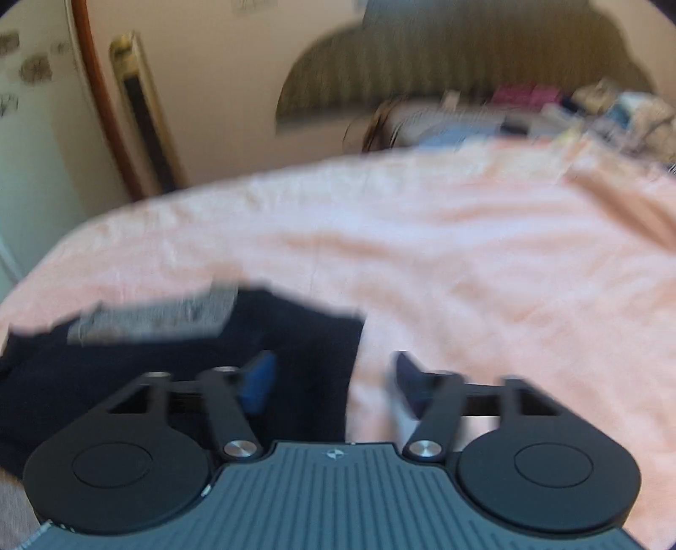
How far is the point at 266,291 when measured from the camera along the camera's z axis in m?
0.239

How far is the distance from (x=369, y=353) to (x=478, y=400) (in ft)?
0.348

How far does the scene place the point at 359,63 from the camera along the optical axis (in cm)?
92.6

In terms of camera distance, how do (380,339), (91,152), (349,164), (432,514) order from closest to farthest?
(432,514) < (380,339) < (349,164) < (91,152)

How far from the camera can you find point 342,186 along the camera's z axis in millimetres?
376

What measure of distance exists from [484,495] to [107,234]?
2.003 feet

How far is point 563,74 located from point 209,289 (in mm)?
1523

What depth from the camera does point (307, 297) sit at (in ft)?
0.768

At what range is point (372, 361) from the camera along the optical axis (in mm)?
180

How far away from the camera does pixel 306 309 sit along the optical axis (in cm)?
21.5

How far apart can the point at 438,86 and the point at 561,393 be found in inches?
46.50

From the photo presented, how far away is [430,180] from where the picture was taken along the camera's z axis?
34.9 cm

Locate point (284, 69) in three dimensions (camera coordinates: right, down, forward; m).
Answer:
(-0.182, -0.780, 0.949)

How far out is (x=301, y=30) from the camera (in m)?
0.855

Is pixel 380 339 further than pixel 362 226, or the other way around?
pixel 362 226

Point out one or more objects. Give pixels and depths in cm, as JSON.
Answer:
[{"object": "striped curved headboard", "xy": [464, 63], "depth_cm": 89.2}]

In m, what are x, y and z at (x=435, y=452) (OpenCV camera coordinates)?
(0.021, 0.035, 0.056)

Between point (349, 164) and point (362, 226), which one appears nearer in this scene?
point (362, 226)
